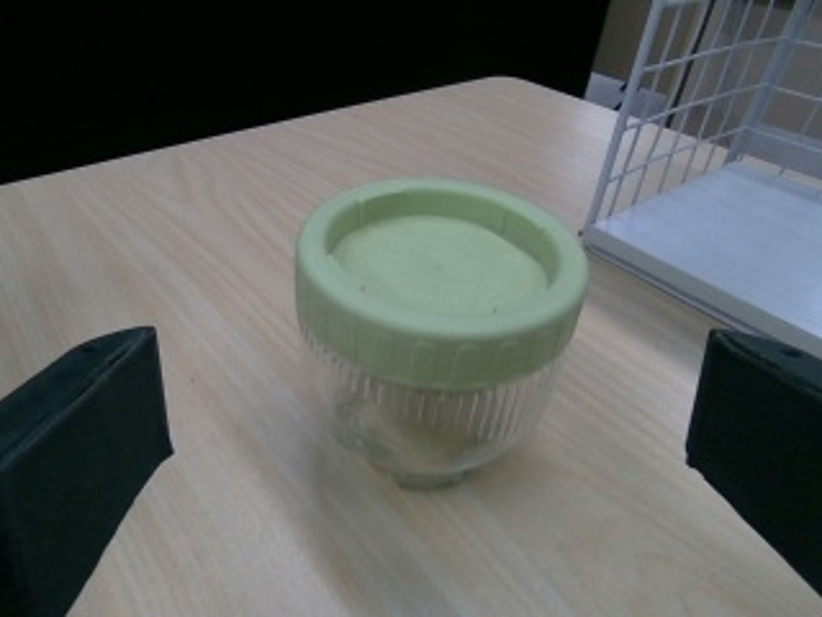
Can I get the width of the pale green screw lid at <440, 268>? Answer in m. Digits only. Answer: 0.07
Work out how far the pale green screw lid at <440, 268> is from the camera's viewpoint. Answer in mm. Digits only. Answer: 162
